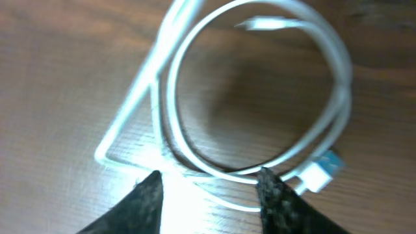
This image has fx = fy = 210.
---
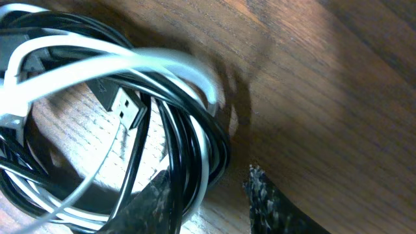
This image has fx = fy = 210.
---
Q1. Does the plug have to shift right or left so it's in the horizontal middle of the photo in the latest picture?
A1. Right.

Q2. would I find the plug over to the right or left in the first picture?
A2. Right.

